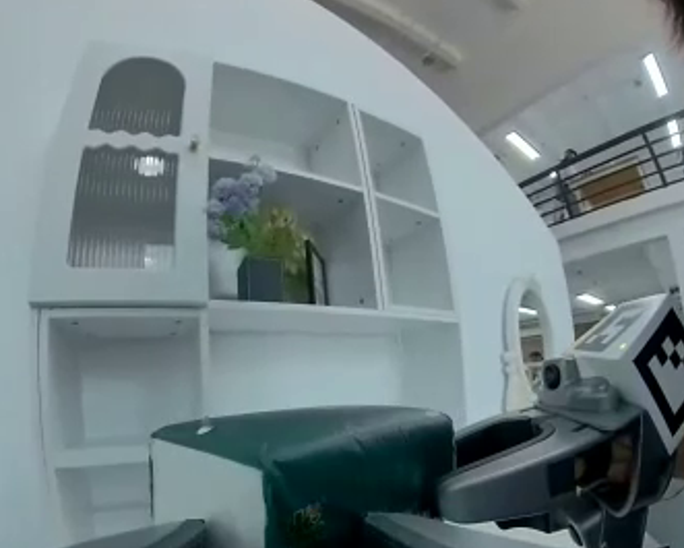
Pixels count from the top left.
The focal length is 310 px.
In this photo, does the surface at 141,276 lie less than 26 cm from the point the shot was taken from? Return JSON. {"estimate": false}
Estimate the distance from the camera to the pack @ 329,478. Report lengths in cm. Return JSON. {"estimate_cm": 7.7}
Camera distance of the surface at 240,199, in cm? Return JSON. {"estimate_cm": 59.5}
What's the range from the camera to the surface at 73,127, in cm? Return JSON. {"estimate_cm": 47.8}
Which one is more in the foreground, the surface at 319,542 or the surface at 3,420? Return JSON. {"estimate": "surface at 319,542"}
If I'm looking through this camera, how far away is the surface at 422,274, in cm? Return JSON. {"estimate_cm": 101.8}
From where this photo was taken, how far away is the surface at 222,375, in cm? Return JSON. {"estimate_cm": 72.1}
